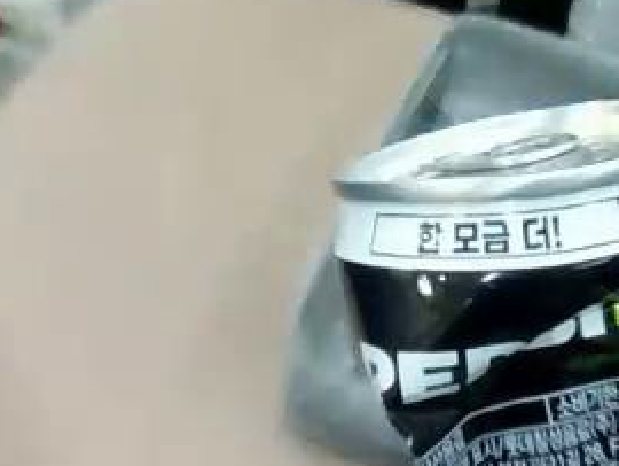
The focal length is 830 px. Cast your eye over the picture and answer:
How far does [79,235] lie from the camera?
1.857ft

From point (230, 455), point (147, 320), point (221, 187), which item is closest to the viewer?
point (230, 455)

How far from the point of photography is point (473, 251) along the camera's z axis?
0.305 feet

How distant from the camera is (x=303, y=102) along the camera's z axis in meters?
0.634

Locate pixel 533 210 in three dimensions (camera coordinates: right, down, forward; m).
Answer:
(0.025, -0.003, 0.093)

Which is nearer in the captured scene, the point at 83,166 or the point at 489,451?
the point at 489,451

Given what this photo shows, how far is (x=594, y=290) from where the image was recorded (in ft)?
0.293

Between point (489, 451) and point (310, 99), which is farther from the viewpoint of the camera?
point (310, 99)

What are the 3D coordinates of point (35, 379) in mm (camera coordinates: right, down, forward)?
(-174, 90, 500)

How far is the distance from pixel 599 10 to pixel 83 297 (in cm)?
142.9

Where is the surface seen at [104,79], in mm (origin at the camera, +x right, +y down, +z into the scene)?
(-169, -125, 660)

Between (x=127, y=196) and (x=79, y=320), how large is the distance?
103 mm

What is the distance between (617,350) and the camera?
92 millimetres

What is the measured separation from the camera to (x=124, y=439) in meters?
0.474

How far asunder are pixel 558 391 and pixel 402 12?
64.3 cm

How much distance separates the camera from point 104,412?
486mm

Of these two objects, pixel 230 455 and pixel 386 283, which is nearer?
pixel 386 283

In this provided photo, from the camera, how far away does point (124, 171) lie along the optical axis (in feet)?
1.968

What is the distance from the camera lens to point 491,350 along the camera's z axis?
9.4 centimetres

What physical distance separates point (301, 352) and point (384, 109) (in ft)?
0.804

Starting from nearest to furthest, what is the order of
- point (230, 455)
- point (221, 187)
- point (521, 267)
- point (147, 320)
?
point (521, 267) < point (230, 455) < point (147, 320) < point (221, 187)

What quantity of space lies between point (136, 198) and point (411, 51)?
0.254 meters
